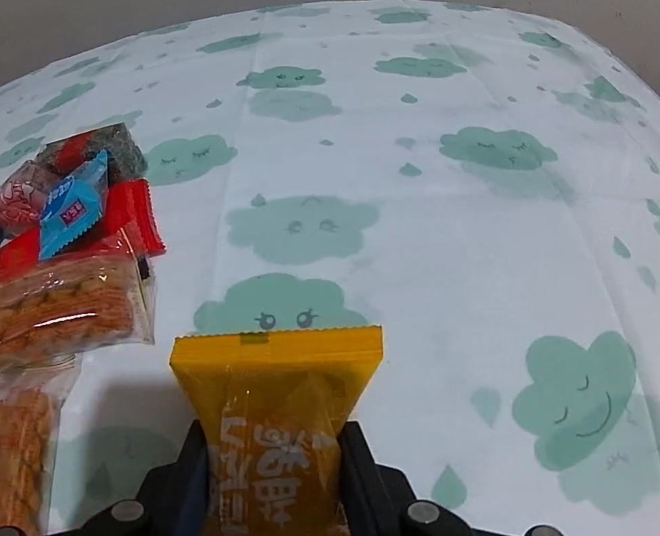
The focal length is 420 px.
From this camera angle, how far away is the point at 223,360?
0.115 metres

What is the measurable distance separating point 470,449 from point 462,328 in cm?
4.6

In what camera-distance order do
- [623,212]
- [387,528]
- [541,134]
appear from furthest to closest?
[541,134], [623,212], [387,528]

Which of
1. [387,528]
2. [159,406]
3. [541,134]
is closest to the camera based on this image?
[387,528]

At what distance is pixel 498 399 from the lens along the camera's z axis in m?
0.133

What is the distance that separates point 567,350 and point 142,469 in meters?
0.163

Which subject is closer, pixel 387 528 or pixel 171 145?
pixel 387 528

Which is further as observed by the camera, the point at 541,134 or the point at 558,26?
the point at 558,26

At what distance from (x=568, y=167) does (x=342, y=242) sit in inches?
5.95

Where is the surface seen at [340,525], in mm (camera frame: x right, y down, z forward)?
(4, 65, 93)

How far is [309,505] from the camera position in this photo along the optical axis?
9.2 cm

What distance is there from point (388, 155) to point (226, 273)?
4.37 inches

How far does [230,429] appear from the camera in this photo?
0.099 metres

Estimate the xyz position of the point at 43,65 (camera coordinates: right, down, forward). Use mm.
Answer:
(-868, -691, 990)

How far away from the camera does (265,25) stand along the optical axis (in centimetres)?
40.3

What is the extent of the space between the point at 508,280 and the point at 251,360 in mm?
112

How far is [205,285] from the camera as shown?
6.71 inches

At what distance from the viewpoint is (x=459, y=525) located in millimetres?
68

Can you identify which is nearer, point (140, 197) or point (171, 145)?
point (140, 197)

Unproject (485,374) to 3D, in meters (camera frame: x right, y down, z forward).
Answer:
(0.057, 0.036, 0.139)

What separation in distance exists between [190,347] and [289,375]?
1.26 inches

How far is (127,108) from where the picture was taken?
299 millimetres

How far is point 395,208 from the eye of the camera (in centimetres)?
19.5
